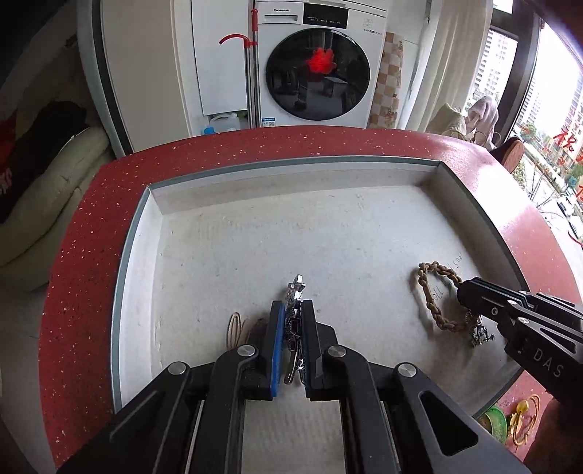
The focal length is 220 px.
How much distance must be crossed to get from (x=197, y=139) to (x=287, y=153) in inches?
5.17

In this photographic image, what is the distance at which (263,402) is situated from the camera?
102mm

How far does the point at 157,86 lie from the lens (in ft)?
1.612

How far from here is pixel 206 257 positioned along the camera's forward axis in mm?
154

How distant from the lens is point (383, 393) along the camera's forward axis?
5.9cm

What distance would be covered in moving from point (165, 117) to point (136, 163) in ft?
1.829

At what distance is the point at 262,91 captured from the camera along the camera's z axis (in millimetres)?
832

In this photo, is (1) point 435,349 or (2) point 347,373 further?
(1) point 435,349

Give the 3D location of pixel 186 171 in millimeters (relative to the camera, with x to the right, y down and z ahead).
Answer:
(-121, -88, 221)

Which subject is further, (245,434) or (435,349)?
(435,349)

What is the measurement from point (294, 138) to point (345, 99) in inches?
36.56

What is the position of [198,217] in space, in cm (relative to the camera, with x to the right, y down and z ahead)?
(-8.0, -2.6, 17.5)

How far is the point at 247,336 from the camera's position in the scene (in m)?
0.124

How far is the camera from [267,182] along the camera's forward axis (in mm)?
179

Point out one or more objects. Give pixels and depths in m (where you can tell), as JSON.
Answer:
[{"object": "sparkly silver clip", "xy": [296, 288], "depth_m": 0.136}, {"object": "grey tray", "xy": [131, 255], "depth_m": 0.120}, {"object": "pale hairpin", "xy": [235, 328], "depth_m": 0.126}, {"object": "red counter", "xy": [80, 255]}]

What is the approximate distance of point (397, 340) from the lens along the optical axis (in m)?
0.123

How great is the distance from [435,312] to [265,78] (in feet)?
3.459

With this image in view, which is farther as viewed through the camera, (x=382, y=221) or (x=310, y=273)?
(x=382, y=221)
